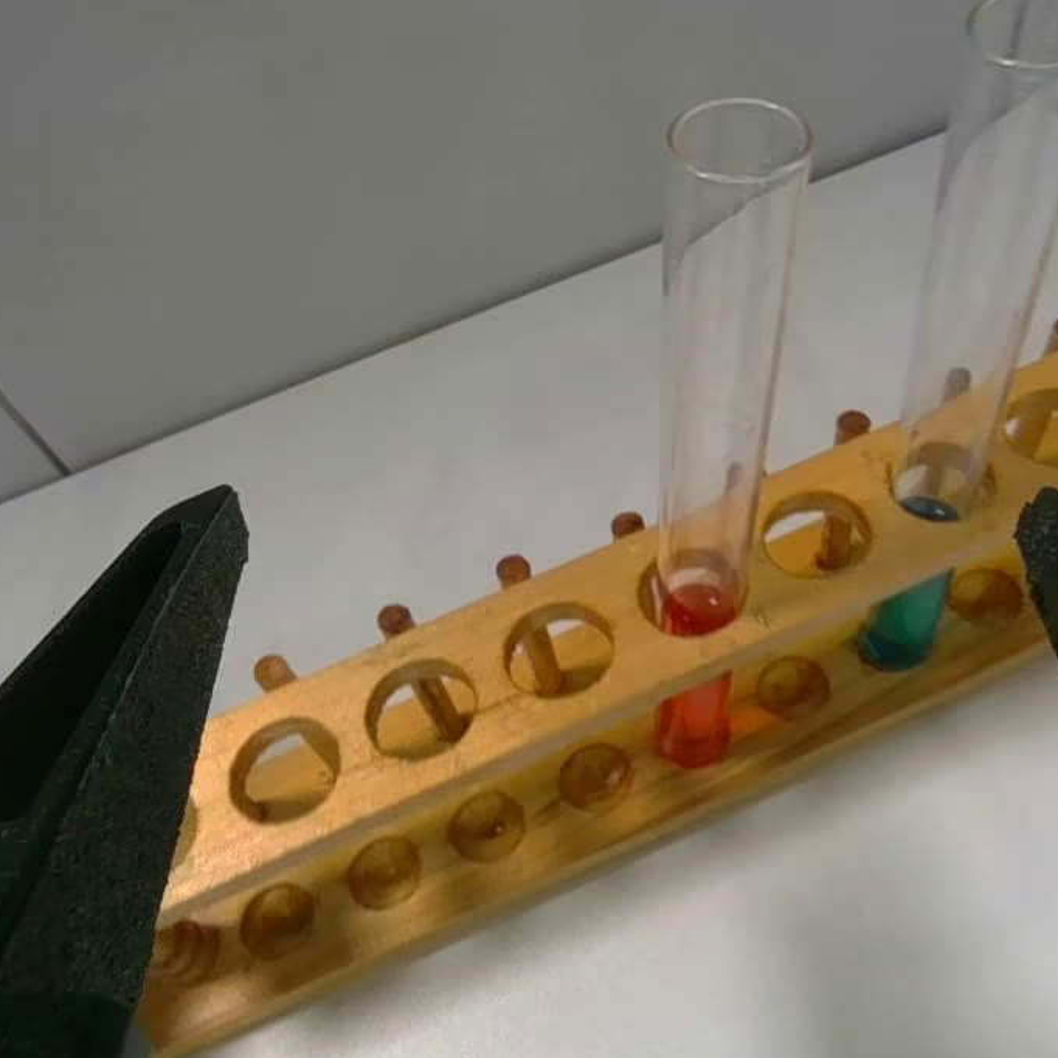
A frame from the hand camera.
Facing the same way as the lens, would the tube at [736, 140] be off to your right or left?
right
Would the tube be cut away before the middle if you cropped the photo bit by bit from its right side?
yes
